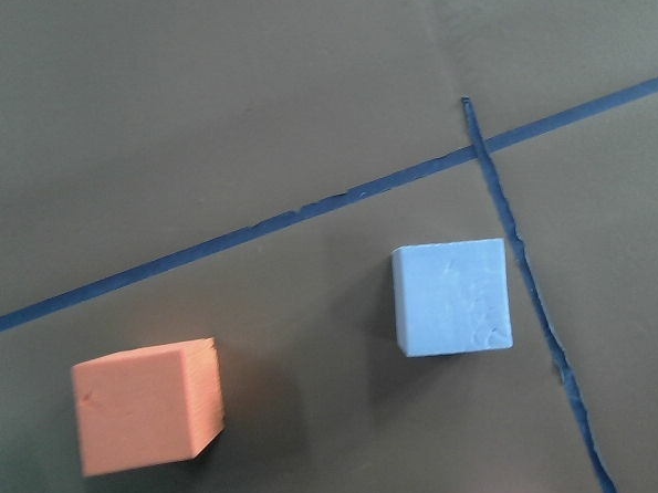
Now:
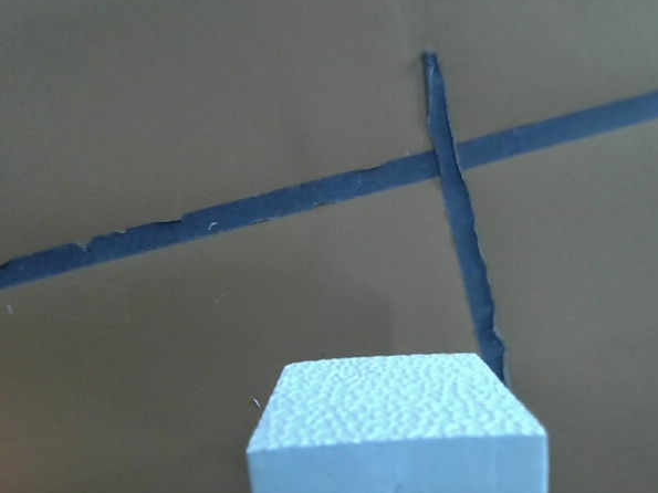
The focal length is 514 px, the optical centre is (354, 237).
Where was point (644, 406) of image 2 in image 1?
[606, 271]
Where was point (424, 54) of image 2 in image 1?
[462, 98]
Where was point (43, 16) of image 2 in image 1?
[271, 98]
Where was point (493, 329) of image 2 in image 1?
[516, 235]
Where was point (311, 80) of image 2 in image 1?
[406, 116]
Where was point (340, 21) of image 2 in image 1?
[418, 86]
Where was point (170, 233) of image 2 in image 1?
[342, 200]
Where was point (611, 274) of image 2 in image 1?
[575, 200]
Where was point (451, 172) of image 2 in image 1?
[483, 155]
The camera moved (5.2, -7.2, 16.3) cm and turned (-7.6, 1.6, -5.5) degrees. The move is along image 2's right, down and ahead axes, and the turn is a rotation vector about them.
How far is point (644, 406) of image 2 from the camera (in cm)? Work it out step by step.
Match in image 1: (606, 271)
Lens distortion: small
With the camera's turn undone = (606, 271) rotated by (7.6, -1.6, 5.5) degrees = (587, 226)
Parallax in y = 226 - 406 = -180 px
Pixels from centre = 226 - 237 = -11 px
Depth = (focal length × move down - pixels from centre × move ahead) / parallax = (514 × (-7.2) - (-11) × 16.3) / (-180) = (-3700.8 - (-179.3)) / (-180) = -3521.5 / (-180) = 19.6 cm
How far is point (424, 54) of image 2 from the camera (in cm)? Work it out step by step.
Match in image 1: (462, 98)
Lens distortion: small
With the camera's turn undone = (462, 98) rotated by (7.6, -1.6, 5.5) degrees = (468, 34)
Parallax in x = 468 - 424 = 44 px
Pixels from centre = 468 - 354 = 114 px
Depth = (focal length × move right - pixels from centre × move ahead) / parallax = (514 × 5.2 - 114 × 16.3) / 44 = (2672.8 - 1858.2) / 44 = 814.6 / 44 = 18.5 cm
